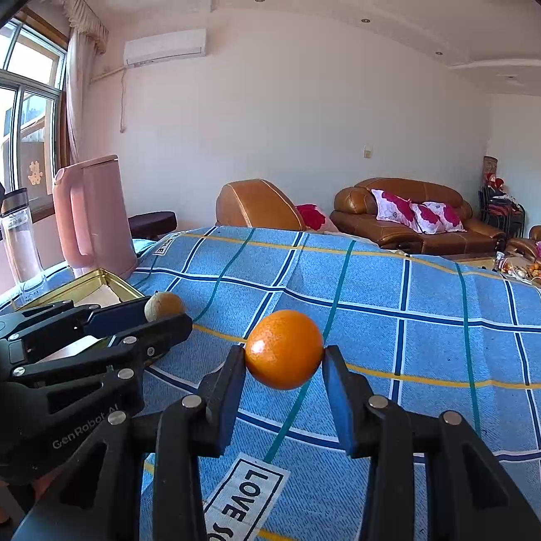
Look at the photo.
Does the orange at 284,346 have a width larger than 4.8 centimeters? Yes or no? No
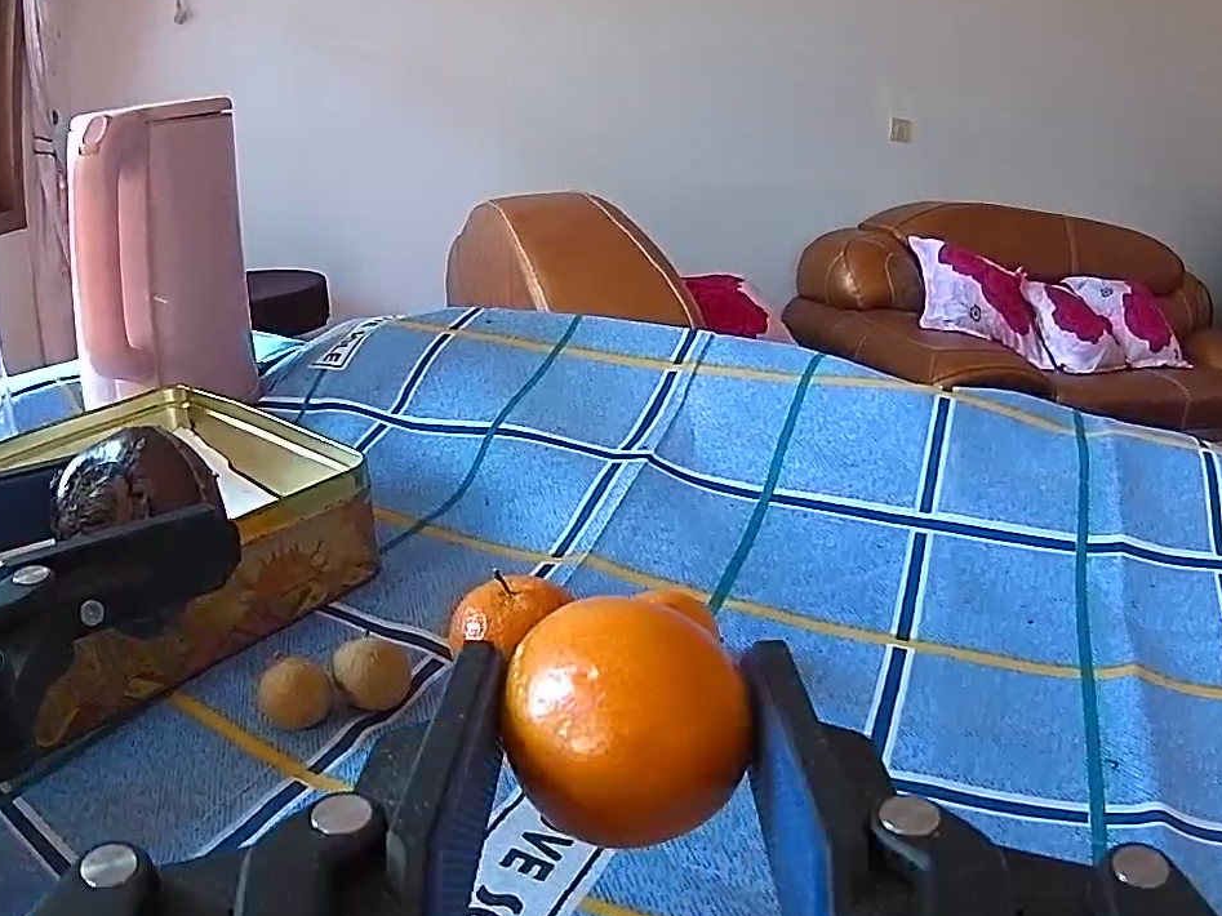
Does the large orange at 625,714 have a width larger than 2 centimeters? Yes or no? Yes
